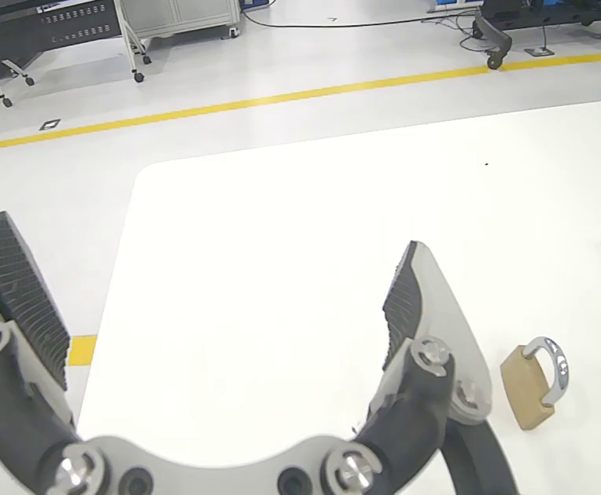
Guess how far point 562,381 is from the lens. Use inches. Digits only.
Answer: 9.4
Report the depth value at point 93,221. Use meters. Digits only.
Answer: 1.482
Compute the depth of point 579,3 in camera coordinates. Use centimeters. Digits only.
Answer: 237.1
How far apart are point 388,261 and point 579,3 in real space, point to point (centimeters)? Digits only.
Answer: 295.9
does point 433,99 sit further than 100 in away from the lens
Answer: No.
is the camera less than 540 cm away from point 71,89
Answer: Yes.
